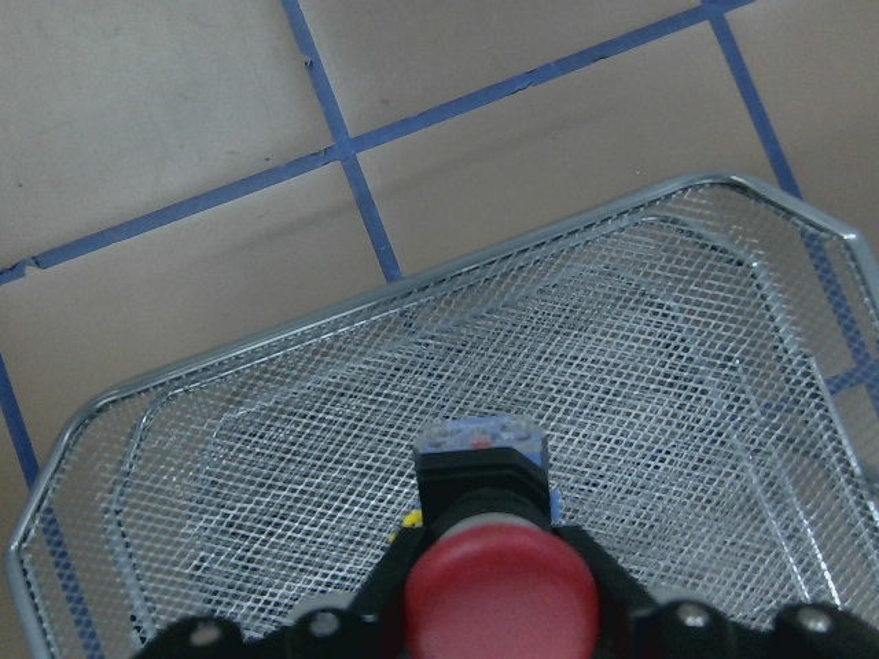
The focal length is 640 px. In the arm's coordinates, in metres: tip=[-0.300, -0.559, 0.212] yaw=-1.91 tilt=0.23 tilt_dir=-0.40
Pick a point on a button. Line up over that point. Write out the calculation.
Button: pixel (500, 586)
Spot straight below the gripper: (489, 559)
Error right in the image ~ -0.001 m
Error up in the image ~ 0.005 m, after correcting for the viewing angle (in raw pixels, the point is below the landing spot)
Image right, in the arm's axes = (cos(yaw), sin(yaw)) = (cos(-1.91), sin(-1.91)) = (-0.333, -0.943)
Image up, in the arm's axes = (-sin(yaw), cos(yaw)) = (0.943, -0.333)
Move = error right * image right + error up * image up = -0.001 * (-0.333, -0.943) + 0.005 * (0.943, -0.333) = (0.005, -0.001) m
Goal = tip + move = (-0.300, -0.559) + (0.005, -0.001) = (-0.295, -0.560) m
Distance to move = sqrt(0.005**2 + (-0.001)**2) = 0.005 m
Lined up already (within 0.02 m)? 0.005 < 0.02, so yes
